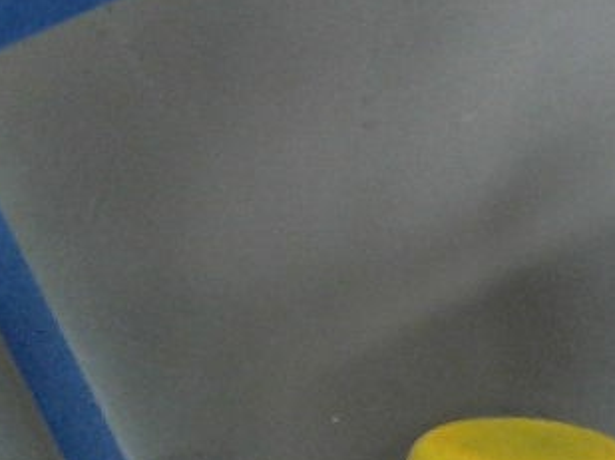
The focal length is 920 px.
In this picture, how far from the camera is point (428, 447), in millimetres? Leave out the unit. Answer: 151
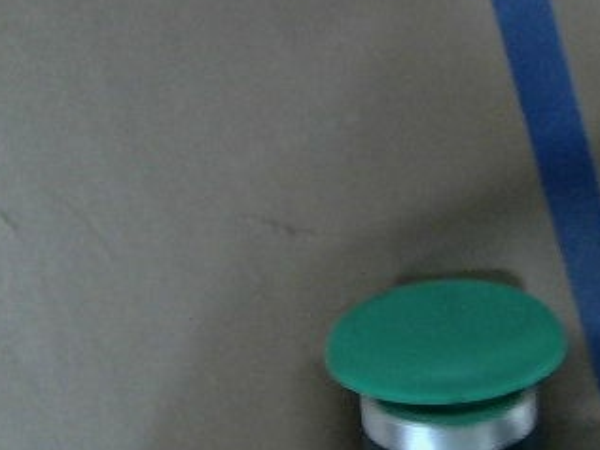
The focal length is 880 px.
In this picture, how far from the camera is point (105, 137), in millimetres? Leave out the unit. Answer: 162
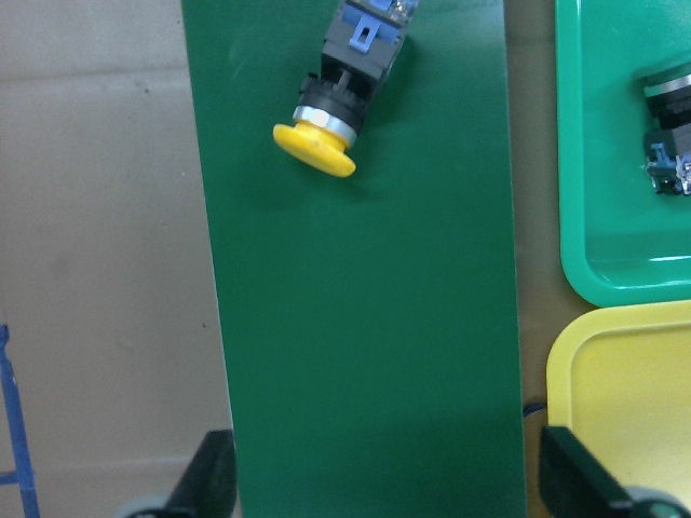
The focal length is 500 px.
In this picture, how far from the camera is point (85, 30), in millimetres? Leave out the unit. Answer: 295
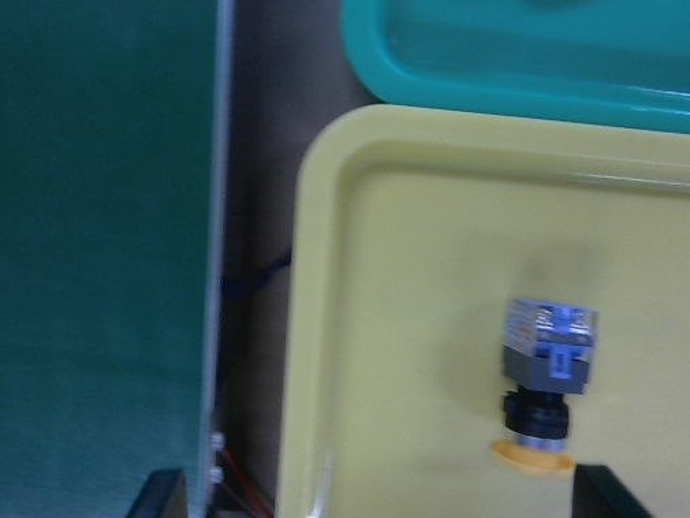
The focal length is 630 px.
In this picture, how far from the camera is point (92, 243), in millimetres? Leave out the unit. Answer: 219
